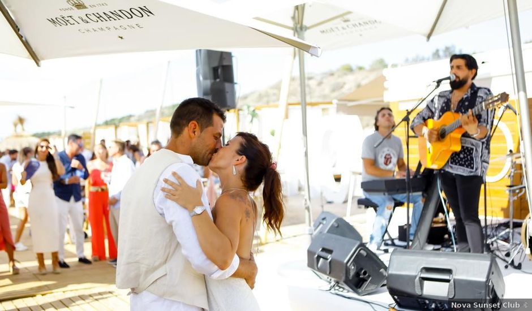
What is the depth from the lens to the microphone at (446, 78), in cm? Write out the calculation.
Opposite edges: (433, 81), (455, 77)
Actual size across the line of sight ≈ 20.5 cm
Apparent size = √((455 − 433)² + (81 − 77)²) = 22 px
Focal length ≈ 520 px
Distance from the camera = focal length × actual size / apparent size = 520 × 20.5 / 22 = 484.5 cm
